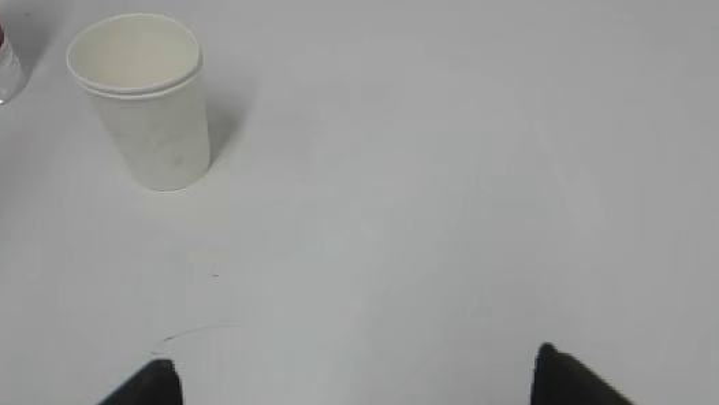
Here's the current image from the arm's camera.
Prompt: the cup, width
(in mm)
Response: 67

Prompt: What distance is the cup from the camera at? (in mm)
Response: 364

